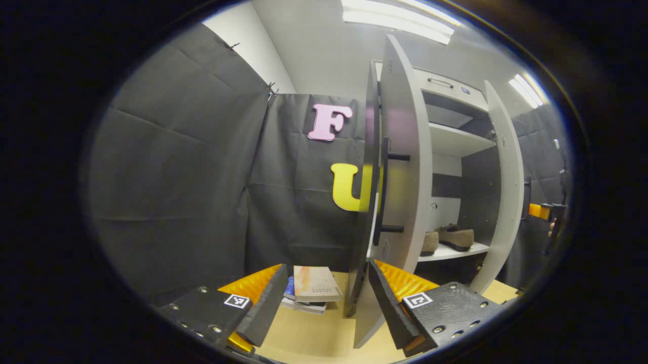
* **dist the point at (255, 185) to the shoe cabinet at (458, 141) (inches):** 48
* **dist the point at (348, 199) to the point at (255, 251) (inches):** 31
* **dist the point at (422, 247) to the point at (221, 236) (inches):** 39
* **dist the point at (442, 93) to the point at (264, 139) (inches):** 47
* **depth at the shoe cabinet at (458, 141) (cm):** 49
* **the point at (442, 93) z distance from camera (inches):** 17
